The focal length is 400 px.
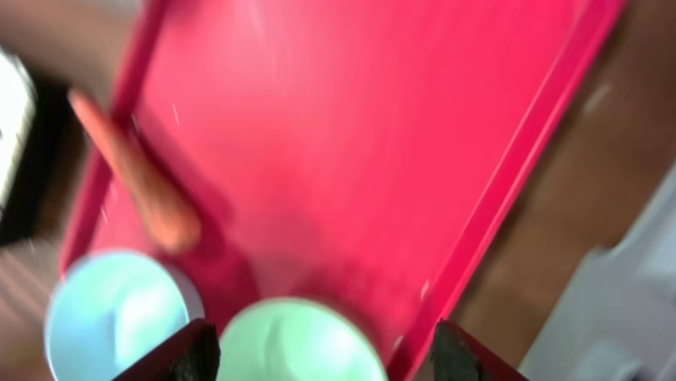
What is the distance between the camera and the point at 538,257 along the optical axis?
252mm

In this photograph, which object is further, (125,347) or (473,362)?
(125,347)

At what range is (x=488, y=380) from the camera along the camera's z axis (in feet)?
0.213

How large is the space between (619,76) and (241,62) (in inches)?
9.67

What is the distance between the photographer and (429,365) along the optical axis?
273 mm

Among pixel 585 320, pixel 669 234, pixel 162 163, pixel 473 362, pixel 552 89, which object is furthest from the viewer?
pixel 162 163

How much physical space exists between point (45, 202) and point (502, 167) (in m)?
0.391

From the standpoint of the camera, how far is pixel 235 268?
0.306 meters

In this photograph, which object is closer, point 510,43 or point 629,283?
point 629,283

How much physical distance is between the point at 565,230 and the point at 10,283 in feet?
1.594

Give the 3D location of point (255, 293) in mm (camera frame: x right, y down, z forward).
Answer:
(-64, 80, 303)

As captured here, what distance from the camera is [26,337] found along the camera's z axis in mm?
371

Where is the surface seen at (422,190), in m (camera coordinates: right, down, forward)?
(0.056, 0.000, 0.266)

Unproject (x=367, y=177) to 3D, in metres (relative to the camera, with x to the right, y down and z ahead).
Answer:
(0.020, -0.009, 0.275)

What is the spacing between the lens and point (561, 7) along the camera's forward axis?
239 millimetres

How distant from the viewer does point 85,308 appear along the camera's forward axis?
309 millimetres

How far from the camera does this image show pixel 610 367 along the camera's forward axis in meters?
0.180

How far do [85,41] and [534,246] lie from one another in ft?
1.274

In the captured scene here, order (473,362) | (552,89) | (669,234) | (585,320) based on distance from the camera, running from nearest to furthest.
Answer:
(473,362)
(669,234)
(585,320)
(552,89)

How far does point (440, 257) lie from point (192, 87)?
0.225 meters

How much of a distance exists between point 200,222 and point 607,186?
0.279m

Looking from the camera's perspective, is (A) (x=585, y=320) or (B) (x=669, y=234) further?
(A) (x=585, y=320)

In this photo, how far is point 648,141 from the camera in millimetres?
234
